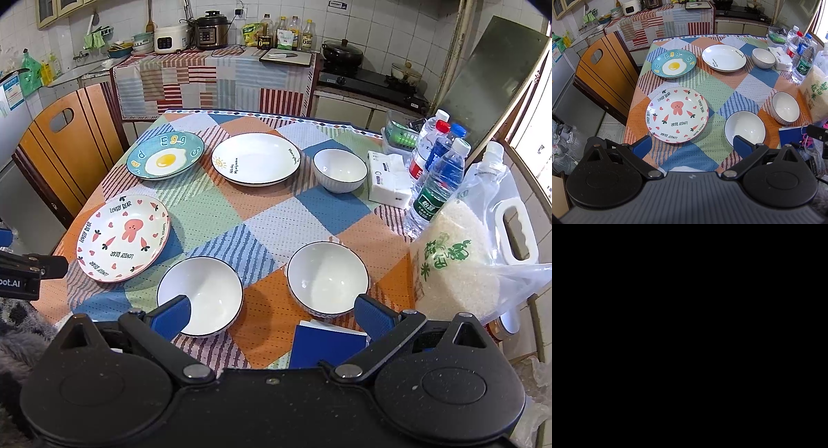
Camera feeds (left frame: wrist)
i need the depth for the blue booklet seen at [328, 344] approximately 34.6 centimetres
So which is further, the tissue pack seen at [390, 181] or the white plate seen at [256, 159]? the white plate
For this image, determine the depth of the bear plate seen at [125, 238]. approximately 43.7 centimetres
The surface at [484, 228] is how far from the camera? approximately 27.3 centimetres
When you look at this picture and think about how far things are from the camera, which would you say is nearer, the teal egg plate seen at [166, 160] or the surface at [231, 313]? the surface at [231, 313]
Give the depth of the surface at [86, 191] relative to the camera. approximately 66.8 centimetres
